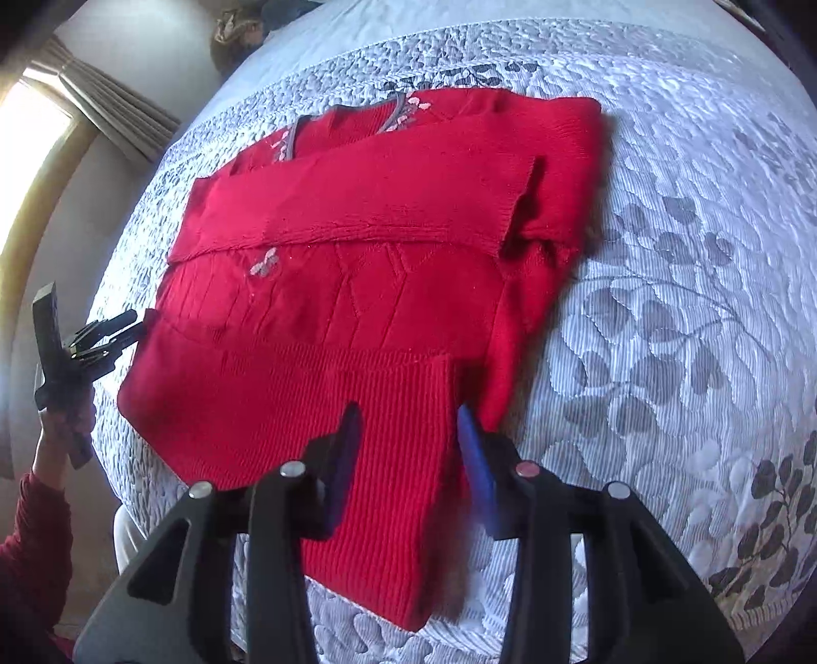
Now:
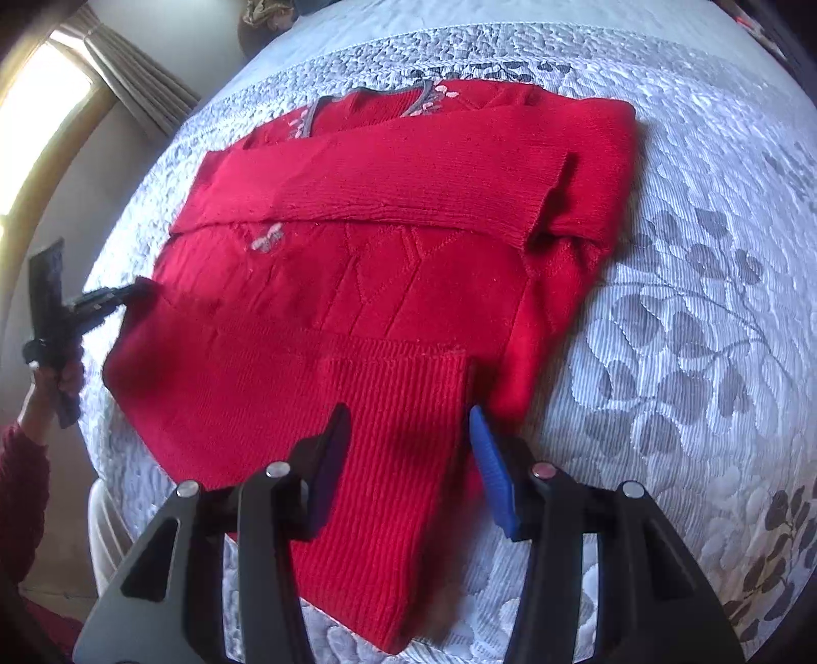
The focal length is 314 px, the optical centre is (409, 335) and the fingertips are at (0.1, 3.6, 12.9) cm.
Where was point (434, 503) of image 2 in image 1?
[435, 492]
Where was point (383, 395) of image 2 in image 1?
[383, 399]
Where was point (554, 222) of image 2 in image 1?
[525, 228]
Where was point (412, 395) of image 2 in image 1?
[408, 398]
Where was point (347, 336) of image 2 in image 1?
[348, 349]
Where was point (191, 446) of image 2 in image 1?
[212, 461]
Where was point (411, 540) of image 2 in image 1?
[418, 524]
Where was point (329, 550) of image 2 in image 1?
[348, 541]
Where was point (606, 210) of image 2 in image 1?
[573, 211]
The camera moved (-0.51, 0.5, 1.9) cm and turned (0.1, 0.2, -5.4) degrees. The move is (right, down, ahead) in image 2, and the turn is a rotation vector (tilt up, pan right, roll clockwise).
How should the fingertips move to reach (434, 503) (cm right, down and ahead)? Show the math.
In image 1: (435, 492)
Lens distortion: too large to triangulate
Depth: about 11.8 cm
Right of the camera: about 1.0 cm
Down from the camera: about 7.0 cm
Offset = (right, down, depth) - fingertips = (1.0, 7.0, 11.8) - (0.1, 3.6, 12.9) = (0.9, 3.4, -1.1) cm
Between the fingers? no
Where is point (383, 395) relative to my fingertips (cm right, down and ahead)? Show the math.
In image 1: (383, 399)
Lens distortion: small
Without the rotation = (383, 399) rotated by (-0.1, -0.2, 5.4) degrees = (376, 397)
Disparity in x = 376 - 383 = -7 px, too small to triangulate
Depth: about 14.4 cm
Right of the camera = (x - centre x) * depth / focal length = (383 - 409) * 14.4 / 314 = -1.2 cm
Down from the camera = (y - centre y) * depth / focal length = (395 - 335) * 14.4 / 314 = 2.8 cm
Offset = (right, down, depth) - fingertips = (-1.2, 2.8, 14.4) - (0.1, 3.6, 12.9) = (-1.3, -0.8, 1.5) cm
Between the fingers? no
